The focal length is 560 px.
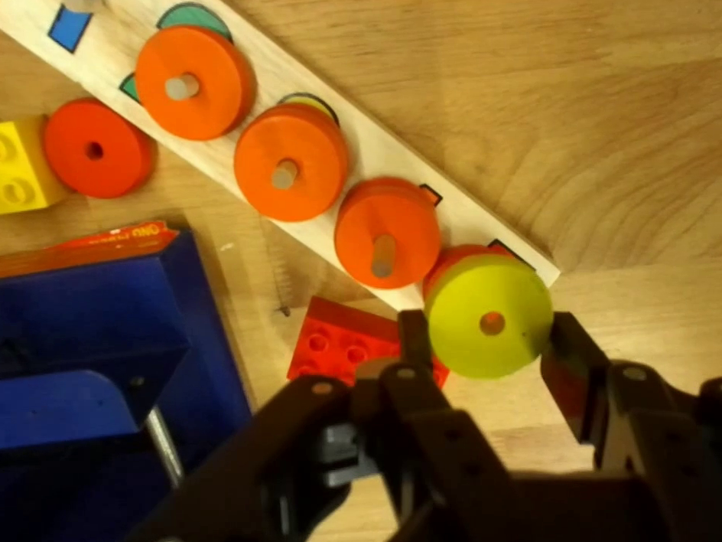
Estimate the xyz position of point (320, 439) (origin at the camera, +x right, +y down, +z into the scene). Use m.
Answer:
(-0.008, 0.032, 0.109)

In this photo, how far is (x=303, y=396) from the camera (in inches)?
4.54

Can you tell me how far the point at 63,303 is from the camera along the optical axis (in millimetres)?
213

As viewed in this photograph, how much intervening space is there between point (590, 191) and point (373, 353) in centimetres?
10.7

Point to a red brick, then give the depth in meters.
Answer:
(346, 341), 0.229 meters

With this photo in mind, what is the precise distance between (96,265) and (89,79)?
0.07m

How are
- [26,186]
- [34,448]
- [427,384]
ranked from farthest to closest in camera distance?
[34,448] → [26,186] → [427,384]

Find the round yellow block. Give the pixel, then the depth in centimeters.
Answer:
(479,350), 15.6 centimeters

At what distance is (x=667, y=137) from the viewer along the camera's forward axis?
204mm

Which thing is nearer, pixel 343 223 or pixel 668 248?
pixel 343 223

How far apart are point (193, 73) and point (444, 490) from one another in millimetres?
157

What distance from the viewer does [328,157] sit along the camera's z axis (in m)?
0.18

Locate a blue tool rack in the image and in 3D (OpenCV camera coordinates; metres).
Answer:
(200,317), at (-0.064, 0.019, 0.230)

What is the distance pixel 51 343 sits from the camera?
0.727 feet

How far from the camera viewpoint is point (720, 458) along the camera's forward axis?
0.368ft

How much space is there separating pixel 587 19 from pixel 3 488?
29.1 centimetres

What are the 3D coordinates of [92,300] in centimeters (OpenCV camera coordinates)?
(-9.9, 1.1, 21.2)

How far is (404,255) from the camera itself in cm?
19.6

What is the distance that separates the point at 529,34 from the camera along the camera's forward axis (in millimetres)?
194

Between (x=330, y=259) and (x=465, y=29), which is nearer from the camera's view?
(x=465, y=29)
